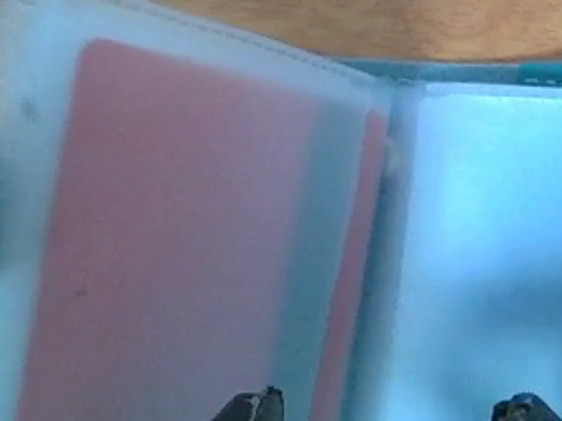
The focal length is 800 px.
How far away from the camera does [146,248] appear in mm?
91

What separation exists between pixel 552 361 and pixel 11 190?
72 millimetres

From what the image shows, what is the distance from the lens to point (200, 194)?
95 mm

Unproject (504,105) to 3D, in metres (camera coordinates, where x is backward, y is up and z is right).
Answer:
(-0.114, 0.016, 0.033)

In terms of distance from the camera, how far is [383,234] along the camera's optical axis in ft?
0.406

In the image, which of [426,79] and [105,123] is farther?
[426,79]

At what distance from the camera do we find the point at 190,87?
0.300ft

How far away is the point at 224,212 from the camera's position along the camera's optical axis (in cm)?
9.8

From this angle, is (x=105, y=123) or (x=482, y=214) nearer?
(x=105, y=123)

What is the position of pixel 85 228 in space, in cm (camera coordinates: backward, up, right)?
(-8.7, -0.2, -2.0)

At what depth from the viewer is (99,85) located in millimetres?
85

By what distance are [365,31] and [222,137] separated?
52 mm

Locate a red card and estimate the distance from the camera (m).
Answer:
[178,283], 0.095 m

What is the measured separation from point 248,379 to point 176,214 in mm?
28

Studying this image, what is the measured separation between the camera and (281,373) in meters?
0.113

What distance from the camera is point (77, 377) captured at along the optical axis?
0.301 ft

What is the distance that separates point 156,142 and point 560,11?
6.9 cm

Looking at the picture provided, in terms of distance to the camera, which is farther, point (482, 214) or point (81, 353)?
point (482, 214)
